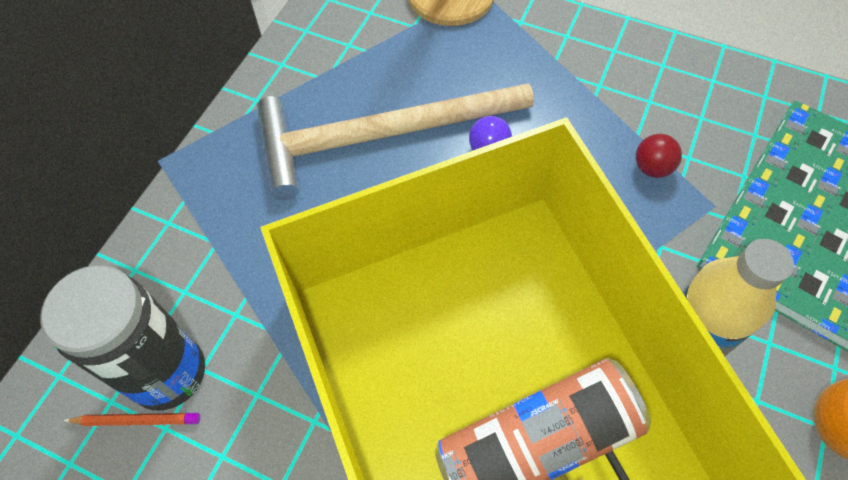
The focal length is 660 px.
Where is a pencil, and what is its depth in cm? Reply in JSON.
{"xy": [136, 419], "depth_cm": 54.3}
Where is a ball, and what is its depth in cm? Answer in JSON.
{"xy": [488, 132], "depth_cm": 63.4}
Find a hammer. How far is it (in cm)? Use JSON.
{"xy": [368, 129], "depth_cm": 66.1}
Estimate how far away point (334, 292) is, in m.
0.599
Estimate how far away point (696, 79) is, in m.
0.715
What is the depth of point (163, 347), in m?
0.481
